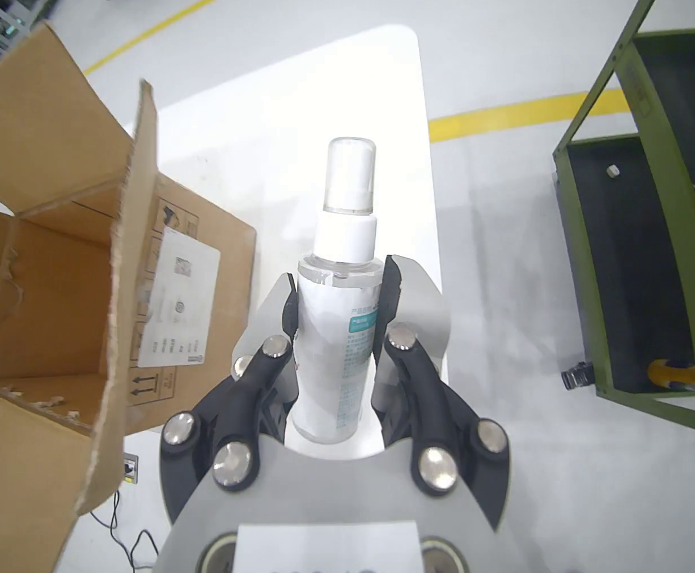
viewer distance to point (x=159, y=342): 246 mm
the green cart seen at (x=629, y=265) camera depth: 629 mm
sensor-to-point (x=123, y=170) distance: 241 mm
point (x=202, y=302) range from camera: 292 mm
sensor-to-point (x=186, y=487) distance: 58 mm
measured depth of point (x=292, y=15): 1313 mm
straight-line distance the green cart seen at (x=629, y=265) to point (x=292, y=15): 1826 mm
